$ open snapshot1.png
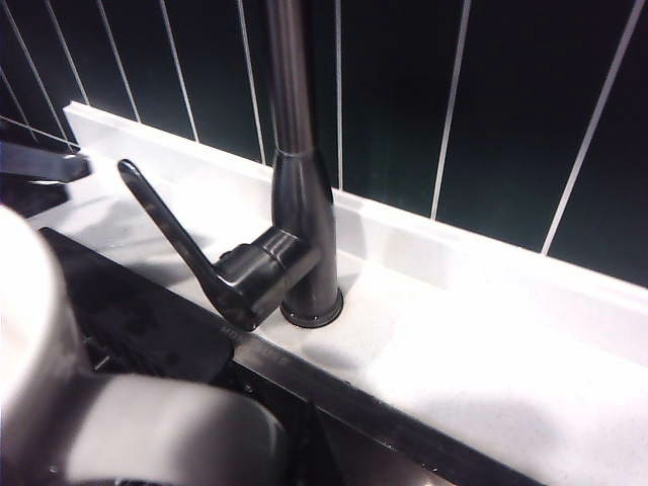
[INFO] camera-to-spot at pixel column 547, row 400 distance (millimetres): 296
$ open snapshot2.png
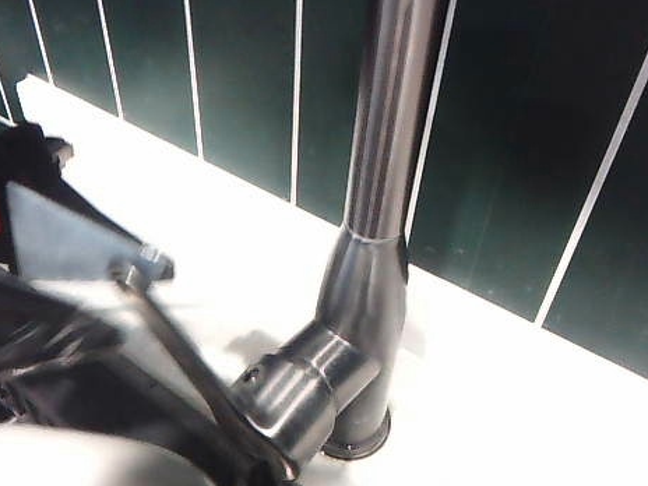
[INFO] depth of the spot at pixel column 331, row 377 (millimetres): 273
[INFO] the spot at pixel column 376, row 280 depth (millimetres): 262
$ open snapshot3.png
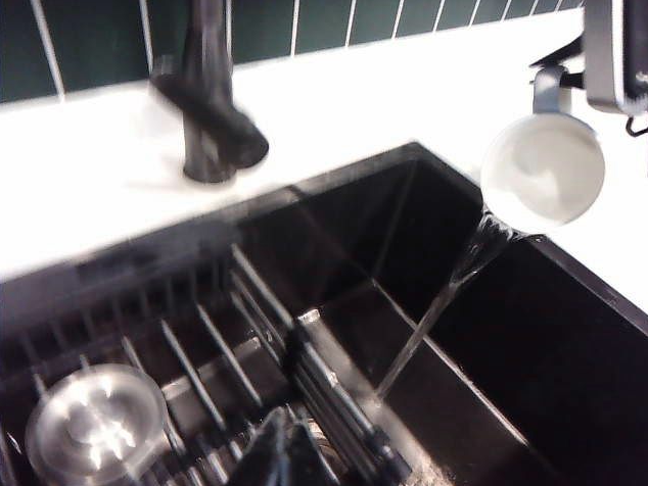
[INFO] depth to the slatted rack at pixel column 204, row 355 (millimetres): 386
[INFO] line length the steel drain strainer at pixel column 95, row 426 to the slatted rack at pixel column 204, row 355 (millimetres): 95
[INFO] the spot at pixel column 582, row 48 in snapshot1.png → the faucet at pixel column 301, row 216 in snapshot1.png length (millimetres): 173
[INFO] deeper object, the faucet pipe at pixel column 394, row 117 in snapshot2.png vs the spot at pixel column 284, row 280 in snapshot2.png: spot at pixel column 284, row 280 in snapshot2.png
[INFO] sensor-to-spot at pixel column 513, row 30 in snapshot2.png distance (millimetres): 264
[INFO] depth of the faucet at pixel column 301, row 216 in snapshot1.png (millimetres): 284
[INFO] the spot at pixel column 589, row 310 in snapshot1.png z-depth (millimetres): 302
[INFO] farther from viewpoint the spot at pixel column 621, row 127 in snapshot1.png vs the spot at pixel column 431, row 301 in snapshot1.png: spot at pixel column 431, row 301 in snapshot1.png
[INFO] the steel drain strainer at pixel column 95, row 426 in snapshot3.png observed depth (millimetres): 312
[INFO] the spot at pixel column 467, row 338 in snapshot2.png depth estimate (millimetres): 352
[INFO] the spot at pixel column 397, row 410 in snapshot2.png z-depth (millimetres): 359
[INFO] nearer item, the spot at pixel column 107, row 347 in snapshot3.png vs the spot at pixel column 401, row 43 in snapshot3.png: spot at pixel column 107, row 347 in snapshot3.png
